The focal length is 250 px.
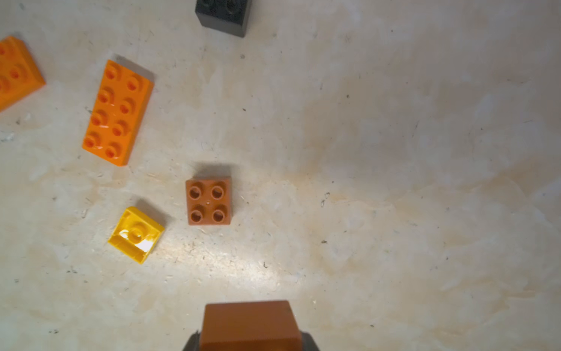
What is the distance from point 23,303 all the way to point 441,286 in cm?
36.1

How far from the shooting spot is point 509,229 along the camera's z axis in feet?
0.71

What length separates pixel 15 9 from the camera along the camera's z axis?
0.17m

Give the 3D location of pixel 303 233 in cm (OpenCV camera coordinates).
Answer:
(1.7, 4.4, 20.4)

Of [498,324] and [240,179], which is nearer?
[240,179]

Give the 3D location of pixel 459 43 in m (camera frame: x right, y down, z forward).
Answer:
(0.120, -0.083, 0.195)

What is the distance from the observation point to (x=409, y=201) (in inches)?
8.14

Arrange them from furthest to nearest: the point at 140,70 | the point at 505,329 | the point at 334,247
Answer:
1. the point at 505,329
2. the point at 334,247
3. the point at 140,70

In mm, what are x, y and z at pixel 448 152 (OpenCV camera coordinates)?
(122, -15, 204)

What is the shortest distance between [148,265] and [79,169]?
9.0 centimetres

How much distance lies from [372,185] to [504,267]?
0.13 metres

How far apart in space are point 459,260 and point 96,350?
322mm

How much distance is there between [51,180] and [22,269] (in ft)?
0.27

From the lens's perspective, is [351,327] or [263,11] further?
[351,327]

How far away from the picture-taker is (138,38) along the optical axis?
0.18m

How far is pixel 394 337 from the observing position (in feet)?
0.73

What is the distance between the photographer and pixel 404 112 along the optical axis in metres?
0.20

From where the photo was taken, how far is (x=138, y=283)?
0.656 ft

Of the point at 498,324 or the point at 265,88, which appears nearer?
the point at 265,88

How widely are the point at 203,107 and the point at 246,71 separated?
0.131ft

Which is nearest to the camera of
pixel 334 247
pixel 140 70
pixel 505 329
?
pixel 140 70

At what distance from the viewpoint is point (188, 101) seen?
7.28 inches

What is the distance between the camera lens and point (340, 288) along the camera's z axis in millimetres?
213
